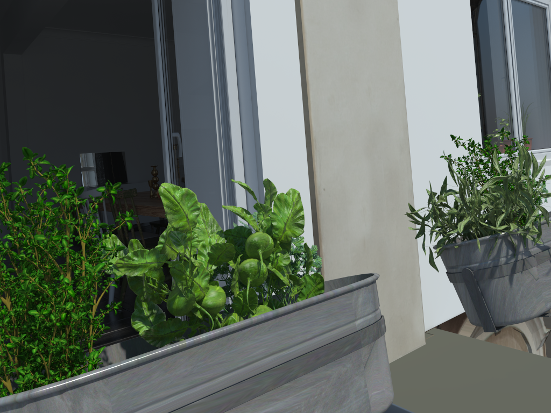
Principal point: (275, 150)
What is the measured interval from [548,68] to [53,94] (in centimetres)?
635

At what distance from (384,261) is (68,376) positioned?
1.86 metres

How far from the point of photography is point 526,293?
0.82 meters

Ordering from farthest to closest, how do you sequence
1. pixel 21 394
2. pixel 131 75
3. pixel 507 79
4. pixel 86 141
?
pixel 131 75
pixel 86 141
pixel 507 79
pixel 21 394

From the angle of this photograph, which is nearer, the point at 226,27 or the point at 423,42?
the point at 226,27

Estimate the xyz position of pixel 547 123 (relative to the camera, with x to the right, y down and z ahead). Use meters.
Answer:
(2.20, -0.21, 3.83)

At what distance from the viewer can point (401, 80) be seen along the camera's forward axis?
2.27 metres

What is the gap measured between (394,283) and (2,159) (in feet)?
20.2

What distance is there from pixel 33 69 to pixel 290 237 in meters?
7.31

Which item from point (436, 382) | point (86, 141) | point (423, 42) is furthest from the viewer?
point (86, 141)

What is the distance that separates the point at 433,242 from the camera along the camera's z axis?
251 cm

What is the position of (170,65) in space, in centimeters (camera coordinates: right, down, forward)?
(-324, -261, 1458)

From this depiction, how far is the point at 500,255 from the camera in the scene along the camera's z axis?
0.82 meters

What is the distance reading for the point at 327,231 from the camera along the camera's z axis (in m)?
1.90

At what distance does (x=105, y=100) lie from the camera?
7477 millimetres

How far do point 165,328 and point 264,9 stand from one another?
5.15 ft

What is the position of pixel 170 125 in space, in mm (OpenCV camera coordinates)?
(-3062, -729, 13793)

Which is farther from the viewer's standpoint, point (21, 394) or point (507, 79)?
point (507, 79)

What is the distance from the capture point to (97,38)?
7.45m

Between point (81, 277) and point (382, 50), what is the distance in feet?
6.49

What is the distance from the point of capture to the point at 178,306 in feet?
1.58

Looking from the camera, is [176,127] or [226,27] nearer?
[226,27]

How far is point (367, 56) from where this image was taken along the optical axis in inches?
83.6
